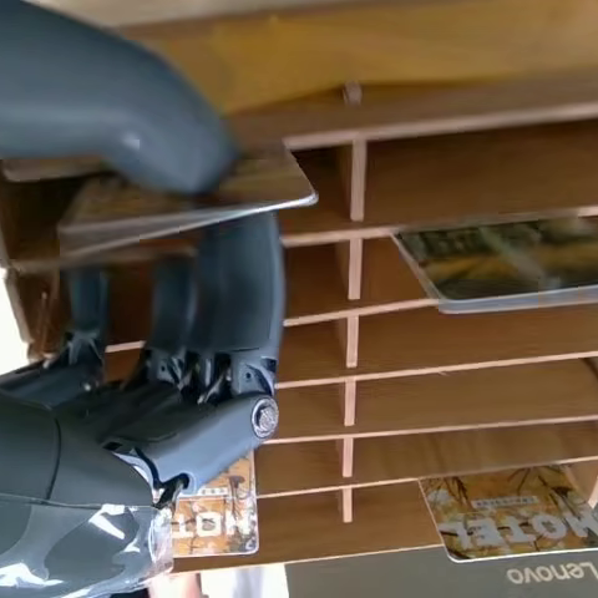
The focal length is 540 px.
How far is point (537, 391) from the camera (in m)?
0.196
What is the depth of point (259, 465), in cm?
20.5
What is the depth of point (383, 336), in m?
0.181
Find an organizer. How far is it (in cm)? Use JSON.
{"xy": [425, 393], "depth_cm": 19.7}
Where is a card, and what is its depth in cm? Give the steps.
Location: (510, 513)
Edges: (435, 520), (589, 506)
Apparent size = √((589 - 435)² + (520 - 506)²) = 155 px
Actual size ≈ 5.2 cm
Distance = focal length · actual size / apparent size = 540 · 5.2 / 155 = 18.1 cm
